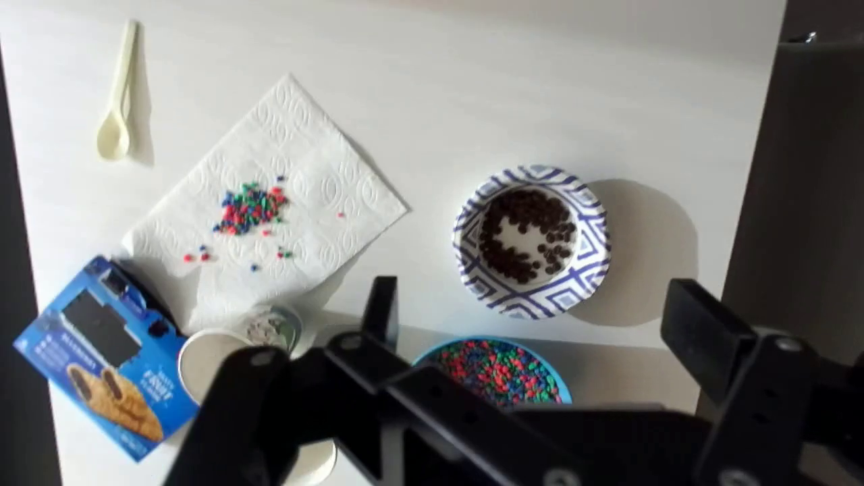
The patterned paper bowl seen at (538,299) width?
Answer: 0.140 metres
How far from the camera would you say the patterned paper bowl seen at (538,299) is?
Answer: 0.487 metres
